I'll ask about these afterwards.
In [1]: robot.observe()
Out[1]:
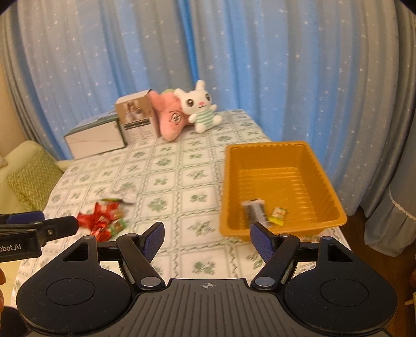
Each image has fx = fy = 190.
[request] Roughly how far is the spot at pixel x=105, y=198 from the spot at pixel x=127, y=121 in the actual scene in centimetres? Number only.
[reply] 34.4
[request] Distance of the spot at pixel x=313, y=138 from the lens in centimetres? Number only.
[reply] 92.5
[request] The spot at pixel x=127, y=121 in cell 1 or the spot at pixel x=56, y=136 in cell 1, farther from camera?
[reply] spot at pixel x=56, y=136 in cell 1
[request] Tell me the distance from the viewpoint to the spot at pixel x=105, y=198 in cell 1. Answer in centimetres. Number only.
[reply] 47.0
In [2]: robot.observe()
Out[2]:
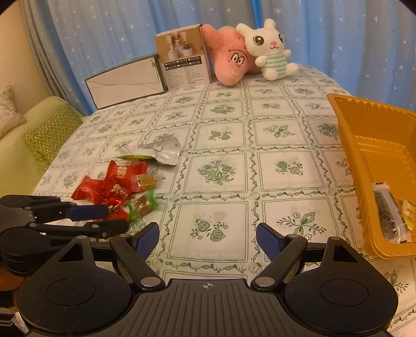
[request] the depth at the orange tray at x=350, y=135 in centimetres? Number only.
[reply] 17.6
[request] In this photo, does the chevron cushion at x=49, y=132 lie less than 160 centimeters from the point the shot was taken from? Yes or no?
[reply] yes
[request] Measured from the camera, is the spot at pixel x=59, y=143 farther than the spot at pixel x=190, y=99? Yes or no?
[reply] yes
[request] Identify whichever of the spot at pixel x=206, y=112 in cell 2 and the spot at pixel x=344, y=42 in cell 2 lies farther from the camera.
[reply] spot at pixel x=344, y=42 in cell 2
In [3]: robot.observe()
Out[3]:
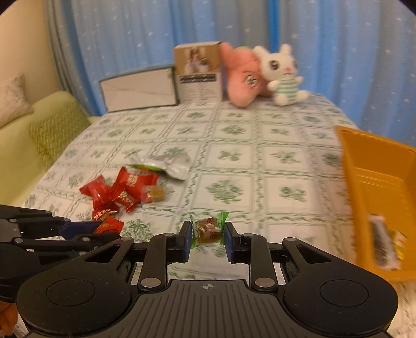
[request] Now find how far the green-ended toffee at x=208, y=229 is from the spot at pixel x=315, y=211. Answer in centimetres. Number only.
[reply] 17.3
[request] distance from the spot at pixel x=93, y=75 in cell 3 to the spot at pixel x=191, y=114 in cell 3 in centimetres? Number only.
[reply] 104.3
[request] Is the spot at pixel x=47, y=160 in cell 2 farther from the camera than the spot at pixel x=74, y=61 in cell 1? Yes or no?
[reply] yes
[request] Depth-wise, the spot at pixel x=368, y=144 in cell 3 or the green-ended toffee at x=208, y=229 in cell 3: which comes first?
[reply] green-ended toffee at x=208, y=229 in cell 3
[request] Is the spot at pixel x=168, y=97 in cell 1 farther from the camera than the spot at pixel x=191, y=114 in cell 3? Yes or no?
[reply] yes
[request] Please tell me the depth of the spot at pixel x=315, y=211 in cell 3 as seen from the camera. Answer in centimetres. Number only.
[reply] 23.1
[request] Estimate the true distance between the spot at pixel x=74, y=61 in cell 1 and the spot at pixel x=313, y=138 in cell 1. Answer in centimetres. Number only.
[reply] 143.6
